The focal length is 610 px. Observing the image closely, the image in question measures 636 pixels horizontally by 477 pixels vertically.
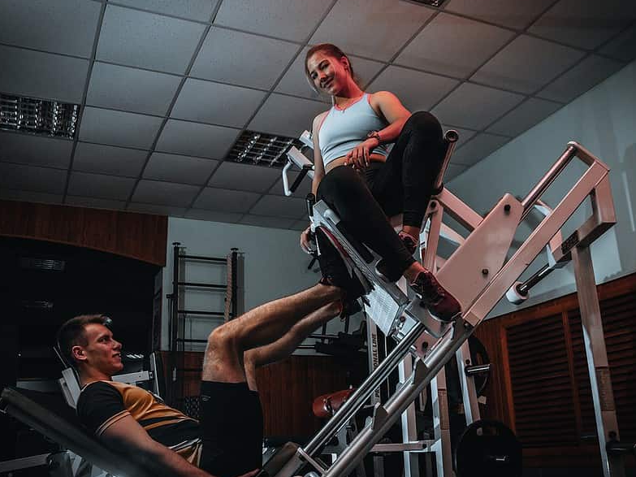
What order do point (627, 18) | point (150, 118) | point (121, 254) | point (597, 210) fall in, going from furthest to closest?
point (121, 254) → point (150, 118) → point (627, 18) → point (597, 210)

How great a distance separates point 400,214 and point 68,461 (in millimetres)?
1592

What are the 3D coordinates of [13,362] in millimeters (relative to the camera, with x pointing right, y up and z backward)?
(-3076, -1256, -6143)

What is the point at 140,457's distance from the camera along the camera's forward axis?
201 centimetres

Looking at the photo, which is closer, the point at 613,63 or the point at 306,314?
the point at 306,314

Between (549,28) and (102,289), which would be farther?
(102,289)

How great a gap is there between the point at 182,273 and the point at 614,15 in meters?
4.78

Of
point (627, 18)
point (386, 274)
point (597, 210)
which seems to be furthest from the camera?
point (627, 18)

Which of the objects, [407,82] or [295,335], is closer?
[295,335]

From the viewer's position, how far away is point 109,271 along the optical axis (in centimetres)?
687

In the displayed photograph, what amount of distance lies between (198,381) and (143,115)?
2874mm

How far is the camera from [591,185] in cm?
298

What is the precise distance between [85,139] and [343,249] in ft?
12.0

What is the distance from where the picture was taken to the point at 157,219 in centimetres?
695

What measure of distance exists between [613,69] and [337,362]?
4.05 m

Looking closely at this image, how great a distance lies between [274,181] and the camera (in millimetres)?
6359

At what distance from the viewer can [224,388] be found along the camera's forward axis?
7.23ft

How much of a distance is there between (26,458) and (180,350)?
2.21 m

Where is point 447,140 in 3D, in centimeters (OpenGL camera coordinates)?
(52, 40, -246)

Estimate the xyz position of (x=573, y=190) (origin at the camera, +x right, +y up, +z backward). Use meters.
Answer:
(1.22, 0.23, -2.93)

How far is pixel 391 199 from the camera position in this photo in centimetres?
263

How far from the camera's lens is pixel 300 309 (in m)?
2.49

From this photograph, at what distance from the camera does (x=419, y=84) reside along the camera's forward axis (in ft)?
16.0
